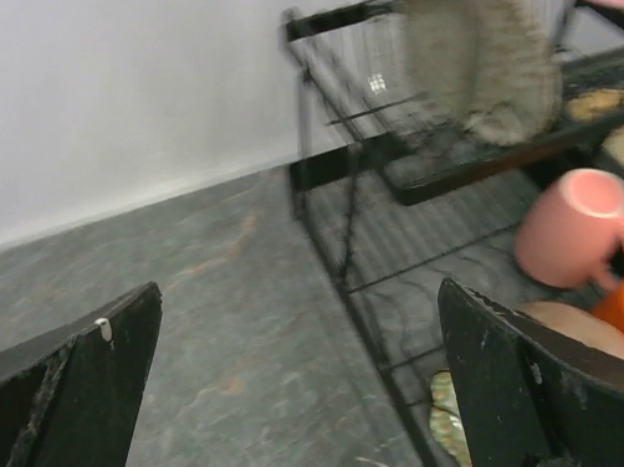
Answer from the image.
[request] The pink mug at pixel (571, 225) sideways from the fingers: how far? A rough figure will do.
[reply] The left/right gap between the gripper fingers and the pink mug at pixel (571, 225) measures 24 cm right.
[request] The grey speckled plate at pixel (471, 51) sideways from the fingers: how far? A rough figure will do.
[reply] The left/right gap between the gripper fingers and the grey speckled plate at pixel (471, 51) measures 10 cm right.
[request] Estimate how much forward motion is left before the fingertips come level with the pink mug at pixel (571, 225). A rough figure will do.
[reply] Projected onto the approach axis, the distance from the fingertips to the pink mug at pixel (571, 225) comes to 20 cm.
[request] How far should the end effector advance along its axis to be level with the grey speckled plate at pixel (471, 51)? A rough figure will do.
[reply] The axial distance from the jaws to the grey speckled plate at pixel (471, 51) is 19 cm.
